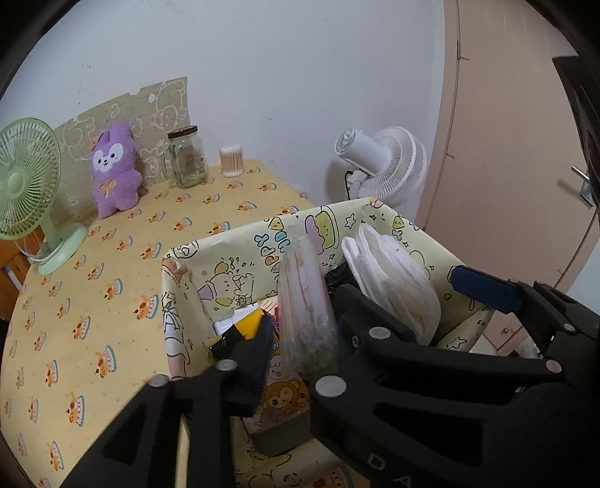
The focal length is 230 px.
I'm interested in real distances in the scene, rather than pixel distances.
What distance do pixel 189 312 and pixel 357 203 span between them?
0.548 feet

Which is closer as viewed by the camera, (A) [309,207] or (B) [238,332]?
(B) [238,332]

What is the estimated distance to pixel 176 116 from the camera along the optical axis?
43.9 centimetres

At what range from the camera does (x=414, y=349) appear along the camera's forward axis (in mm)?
64

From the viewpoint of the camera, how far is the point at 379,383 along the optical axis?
0.200 feet

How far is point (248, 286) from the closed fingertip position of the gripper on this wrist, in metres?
0.079

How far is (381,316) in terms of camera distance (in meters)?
0.084

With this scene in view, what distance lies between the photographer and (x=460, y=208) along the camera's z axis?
89.0cm

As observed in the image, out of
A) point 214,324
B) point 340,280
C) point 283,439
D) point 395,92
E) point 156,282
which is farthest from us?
point 395,92

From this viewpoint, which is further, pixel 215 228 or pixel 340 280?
pixel 215 228

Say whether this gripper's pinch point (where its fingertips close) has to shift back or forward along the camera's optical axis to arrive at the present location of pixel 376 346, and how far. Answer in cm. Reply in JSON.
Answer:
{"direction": "back", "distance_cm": 6.3}

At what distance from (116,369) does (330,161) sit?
2.673ft

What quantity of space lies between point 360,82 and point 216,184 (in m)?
0.604

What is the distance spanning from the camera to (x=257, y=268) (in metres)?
0.187

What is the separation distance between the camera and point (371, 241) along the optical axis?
0.421 ft

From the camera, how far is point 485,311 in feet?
0.359

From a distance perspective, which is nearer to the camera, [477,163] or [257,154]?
[257,154]

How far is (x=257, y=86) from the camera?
1.602 ft

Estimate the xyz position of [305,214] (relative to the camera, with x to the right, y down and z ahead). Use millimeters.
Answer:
(2, -39, 186)

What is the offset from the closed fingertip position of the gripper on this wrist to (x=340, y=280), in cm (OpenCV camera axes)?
(2.9, -2.1, 4.1)

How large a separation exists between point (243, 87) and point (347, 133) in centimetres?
32.1

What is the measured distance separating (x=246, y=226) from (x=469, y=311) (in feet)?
0.587

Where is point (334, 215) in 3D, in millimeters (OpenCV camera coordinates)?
(28, -41, 197)

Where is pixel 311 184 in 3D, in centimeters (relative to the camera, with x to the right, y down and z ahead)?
(3.0, -27.3, 78.3)

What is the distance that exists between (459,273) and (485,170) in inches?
37.56

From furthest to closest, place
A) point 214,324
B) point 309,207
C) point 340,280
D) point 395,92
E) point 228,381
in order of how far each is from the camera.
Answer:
point 395,92, point 309,207, point 214,324, point 340,280, point 228,381

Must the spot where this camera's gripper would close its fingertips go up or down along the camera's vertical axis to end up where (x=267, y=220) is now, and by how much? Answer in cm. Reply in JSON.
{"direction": "up", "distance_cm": 6.7}
